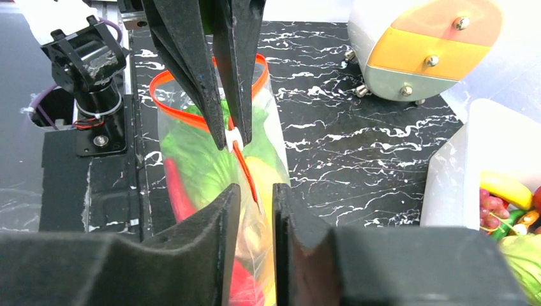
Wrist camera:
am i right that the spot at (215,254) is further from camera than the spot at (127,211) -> no
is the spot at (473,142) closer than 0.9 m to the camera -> yes
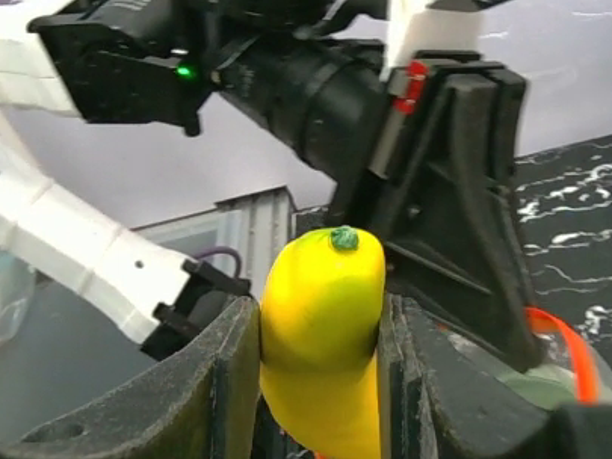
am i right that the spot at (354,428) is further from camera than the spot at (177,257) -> no
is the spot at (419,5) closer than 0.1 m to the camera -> no
